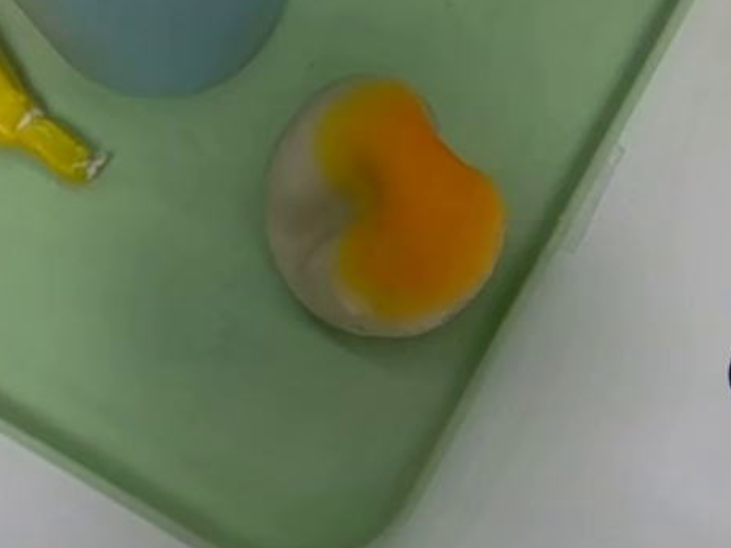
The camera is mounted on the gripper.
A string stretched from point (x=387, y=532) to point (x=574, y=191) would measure 97 mm.
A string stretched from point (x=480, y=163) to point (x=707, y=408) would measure 84 mm.
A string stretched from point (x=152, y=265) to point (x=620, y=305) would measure 121 mm.
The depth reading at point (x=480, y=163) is 278 mm.
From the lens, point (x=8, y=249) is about 279 mm away.
